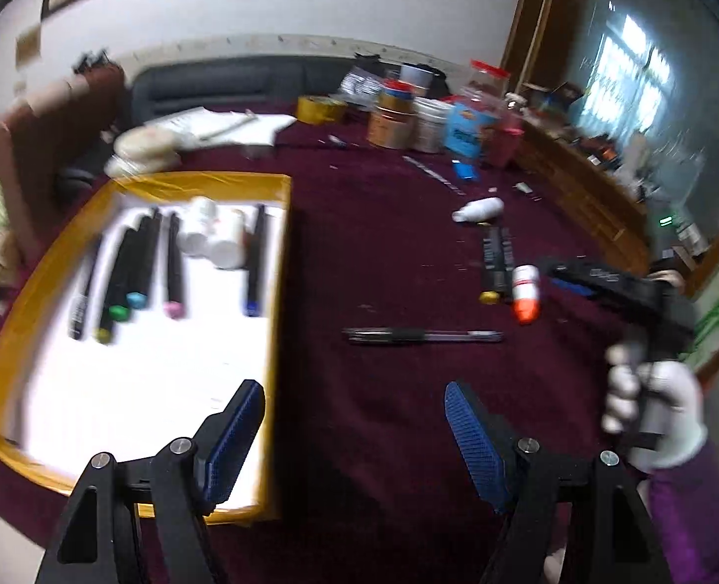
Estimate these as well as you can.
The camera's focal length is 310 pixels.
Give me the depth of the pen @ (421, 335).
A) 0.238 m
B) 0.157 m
A
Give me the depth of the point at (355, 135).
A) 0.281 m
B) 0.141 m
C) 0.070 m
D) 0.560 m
D
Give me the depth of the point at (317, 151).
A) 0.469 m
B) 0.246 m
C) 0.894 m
A
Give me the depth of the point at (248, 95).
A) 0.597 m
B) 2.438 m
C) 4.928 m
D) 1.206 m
D
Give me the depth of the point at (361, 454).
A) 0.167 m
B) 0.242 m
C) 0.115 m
A
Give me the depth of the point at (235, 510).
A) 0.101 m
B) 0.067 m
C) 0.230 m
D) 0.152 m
A
